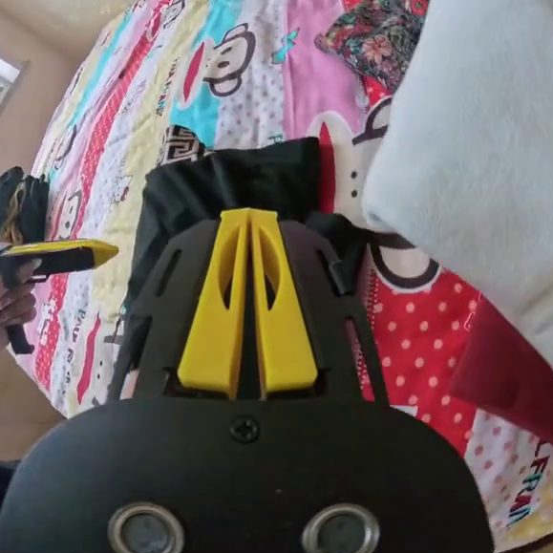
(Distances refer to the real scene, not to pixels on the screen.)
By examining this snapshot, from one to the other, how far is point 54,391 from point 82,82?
113.9cm

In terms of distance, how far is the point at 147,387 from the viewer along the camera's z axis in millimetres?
60

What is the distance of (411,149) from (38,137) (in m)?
1.743

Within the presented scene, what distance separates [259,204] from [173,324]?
19.8 centimetres

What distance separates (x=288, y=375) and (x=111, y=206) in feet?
1.574

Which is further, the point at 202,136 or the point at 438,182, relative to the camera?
the point at 202,136

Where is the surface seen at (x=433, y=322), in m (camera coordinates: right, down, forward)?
(0.130, 0.042, 0.204)

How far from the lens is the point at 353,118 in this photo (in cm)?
25.9

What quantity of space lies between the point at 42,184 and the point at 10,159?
0.751 m

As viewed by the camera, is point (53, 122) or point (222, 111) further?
point (53, 122)

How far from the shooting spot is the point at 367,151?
247 millimetres

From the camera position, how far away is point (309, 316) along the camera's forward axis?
7.9cm

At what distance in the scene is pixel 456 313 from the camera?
0.198 m

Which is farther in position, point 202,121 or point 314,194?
point 202,121

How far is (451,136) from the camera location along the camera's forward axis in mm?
96

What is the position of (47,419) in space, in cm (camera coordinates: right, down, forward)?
(-142.4, 102.9, 122.6)

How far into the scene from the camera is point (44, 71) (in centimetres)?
86.1

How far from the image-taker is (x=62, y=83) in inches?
38.65

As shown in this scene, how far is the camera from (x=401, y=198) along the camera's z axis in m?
0.116

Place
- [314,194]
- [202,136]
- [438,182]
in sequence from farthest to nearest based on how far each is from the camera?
[202,136]
[314,194]
[438,182]

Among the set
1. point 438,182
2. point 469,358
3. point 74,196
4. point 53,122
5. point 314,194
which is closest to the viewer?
point 438,182

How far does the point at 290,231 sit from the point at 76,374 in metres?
0.467

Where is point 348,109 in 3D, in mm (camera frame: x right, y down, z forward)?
(88, -187, 263)
